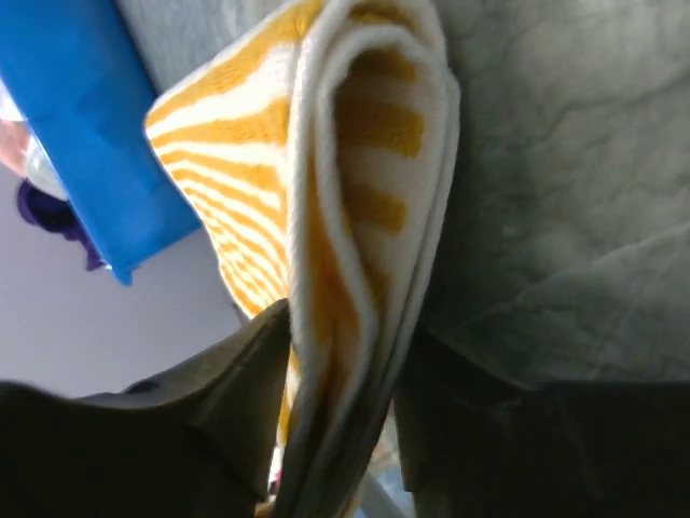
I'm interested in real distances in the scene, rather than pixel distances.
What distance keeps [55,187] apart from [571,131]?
0.575 metres

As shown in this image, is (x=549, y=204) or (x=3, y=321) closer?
(x=549, y=204)

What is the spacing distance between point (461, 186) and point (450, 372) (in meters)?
0.041

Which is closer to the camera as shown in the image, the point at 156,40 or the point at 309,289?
the point at 309,289

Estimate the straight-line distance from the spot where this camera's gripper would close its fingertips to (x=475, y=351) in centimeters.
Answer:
5.0

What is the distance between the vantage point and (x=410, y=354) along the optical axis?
10.1 cm

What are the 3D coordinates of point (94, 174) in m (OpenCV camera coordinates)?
(-0.280, -0.089, 0.453)

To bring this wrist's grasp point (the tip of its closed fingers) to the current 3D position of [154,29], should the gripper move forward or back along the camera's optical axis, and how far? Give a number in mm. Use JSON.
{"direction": "forward", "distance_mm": 180}

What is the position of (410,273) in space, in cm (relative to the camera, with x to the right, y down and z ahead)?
(1.3, 0.4, 9.4)

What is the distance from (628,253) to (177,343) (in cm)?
84.8

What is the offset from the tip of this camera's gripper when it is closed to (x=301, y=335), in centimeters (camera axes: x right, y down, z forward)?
(-0.7, 0.0, -5.1)

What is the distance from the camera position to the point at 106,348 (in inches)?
29.53

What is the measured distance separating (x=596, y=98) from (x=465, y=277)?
0.056m

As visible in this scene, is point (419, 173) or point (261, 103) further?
point (261, 103)

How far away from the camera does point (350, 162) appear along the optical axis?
96 millimetres

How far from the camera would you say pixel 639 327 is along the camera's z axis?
7.1cm

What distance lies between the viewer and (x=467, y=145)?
0.288 ft

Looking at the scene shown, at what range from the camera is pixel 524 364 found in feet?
0.339

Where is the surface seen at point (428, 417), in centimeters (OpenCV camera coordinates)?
(1.4, 3.0, 7.8)

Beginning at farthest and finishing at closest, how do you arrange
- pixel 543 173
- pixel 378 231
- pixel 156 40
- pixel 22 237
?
pixel 22 237, pixel 156 40, pixel 378 231, pixel 543 173

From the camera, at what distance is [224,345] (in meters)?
0.100

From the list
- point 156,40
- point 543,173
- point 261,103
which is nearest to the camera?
point 543,173

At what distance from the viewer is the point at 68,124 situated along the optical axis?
433 mm

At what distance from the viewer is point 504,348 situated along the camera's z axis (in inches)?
4.24

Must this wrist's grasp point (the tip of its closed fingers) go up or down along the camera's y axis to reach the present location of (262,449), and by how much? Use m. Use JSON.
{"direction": "down", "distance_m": 0.032}

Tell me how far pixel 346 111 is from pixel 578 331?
66 mm

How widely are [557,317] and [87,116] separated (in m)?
0.508
